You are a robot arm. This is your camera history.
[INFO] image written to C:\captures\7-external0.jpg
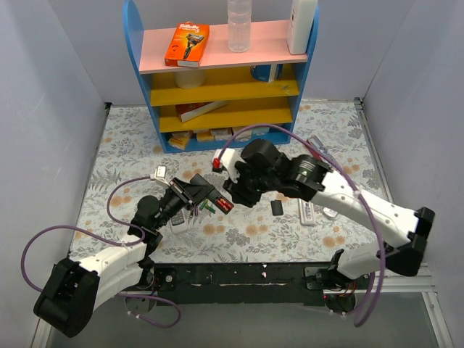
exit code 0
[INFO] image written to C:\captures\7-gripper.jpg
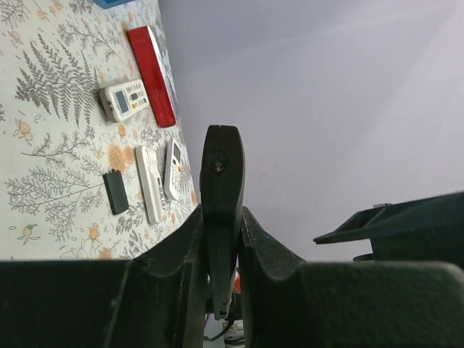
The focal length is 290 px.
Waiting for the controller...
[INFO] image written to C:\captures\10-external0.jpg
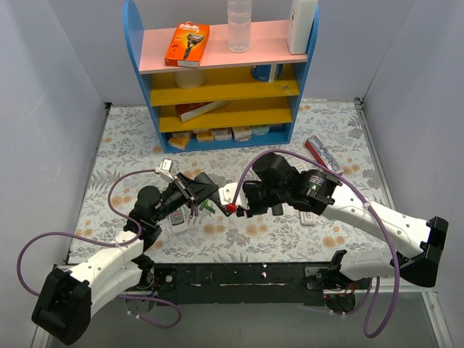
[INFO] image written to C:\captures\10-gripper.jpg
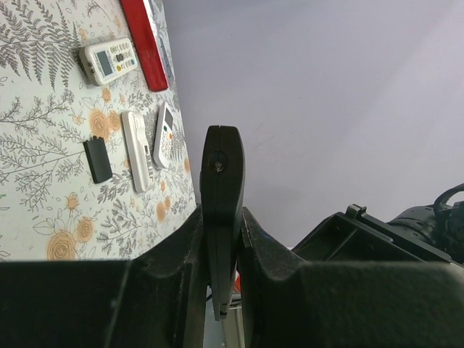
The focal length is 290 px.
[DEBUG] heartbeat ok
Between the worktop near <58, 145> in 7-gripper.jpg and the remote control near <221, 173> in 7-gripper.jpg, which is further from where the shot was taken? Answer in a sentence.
That's the worktop.

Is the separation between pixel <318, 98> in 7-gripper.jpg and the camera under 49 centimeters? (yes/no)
No.

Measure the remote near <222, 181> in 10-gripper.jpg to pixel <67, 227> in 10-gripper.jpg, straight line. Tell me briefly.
Close to 28.8 centimeters.

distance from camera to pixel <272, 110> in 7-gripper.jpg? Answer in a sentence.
It's 78.0 centimeters away.

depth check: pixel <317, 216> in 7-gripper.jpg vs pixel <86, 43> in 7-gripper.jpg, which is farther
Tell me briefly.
Probably pixel <317, 216> in 7-gripper.jpg.

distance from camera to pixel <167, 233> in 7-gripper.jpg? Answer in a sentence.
The depth is 53.7 centimeters.

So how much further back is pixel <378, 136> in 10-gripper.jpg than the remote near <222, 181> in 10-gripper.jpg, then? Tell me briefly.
64.2 centimeters more distance.

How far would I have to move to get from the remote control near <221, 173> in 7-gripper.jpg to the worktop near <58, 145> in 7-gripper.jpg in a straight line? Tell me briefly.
~27.5 centimeters

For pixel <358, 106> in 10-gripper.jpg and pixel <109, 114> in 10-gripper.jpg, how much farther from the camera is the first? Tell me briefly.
Estimated 30.6 centimeters.

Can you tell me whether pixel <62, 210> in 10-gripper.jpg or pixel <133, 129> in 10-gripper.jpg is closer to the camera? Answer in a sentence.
Pixel <62, 210> in 10-gripper.jpg is closer to the camera.

